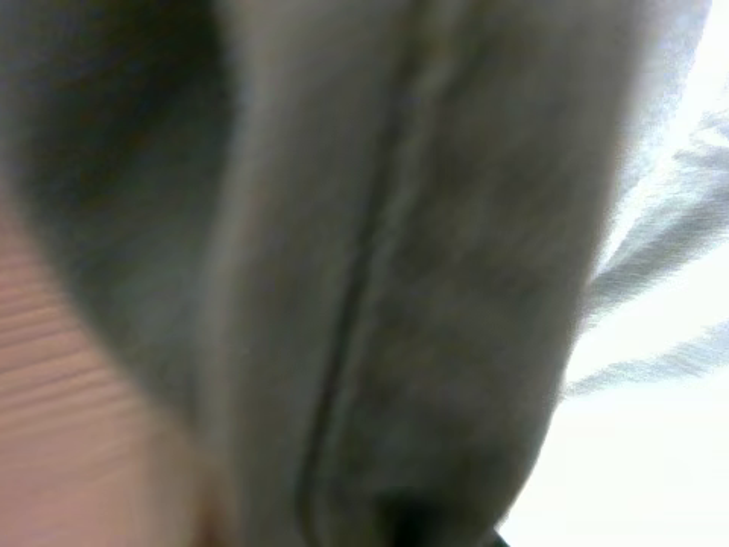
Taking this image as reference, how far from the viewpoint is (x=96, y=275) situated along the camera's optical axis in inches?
3.89

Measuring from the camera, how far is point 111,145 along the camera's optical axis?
90mm

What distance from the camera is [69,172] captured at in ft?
0.295

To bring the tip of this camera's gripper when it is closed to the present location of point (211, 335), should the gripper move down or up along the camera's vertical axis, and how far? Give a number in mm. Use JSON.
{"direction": "up", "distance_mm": 20}

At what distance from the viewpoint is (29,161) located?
87mm

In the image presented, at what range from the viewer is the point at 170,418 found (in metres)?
0.116

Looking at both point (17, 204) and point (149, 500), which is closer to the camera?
point (17, 204)

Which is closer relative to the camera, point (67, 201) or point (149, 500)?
point (67, 201)

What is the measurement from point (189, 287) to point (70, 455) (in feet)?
0.169

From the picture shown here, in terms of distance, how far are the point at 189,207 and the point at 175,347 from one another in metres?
0.031

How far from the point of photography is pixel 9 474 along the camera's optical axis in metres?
0.116

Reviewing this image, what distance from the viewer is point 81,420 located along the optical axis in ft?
0.368

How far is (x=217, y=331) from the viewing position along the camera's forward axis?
110mm

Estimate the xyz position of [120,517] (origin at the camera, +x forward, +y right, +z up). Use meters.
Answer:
(0.128, -0.063, -0.063)

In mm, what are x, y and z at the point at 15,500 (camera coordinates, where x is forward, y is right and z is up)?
(119, -84, -55)

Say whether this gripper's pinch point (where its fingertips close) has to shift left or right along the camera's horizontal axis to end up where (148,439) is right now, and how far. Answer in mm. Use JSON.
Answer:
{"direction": "left", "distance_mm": 53}

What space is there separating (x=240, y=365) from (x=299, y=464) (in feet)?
0.104

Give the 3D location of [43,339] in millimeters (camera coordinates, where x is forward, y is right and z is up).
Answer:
(102, -66, -14)

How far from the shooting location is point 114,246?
0.098 meters

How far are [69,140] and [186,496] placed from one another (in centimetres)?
9.0

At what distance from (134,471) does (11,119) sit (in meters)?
0.084

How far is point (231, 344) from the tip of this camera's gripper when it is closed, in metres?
0.039

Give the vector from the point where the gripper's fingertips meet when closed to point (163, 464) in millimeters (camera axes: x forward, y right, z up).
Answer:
(26, -51, -13)

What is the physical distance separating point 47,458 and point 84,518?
22mm

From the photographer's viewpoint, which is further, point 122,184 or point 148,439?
point 148,439
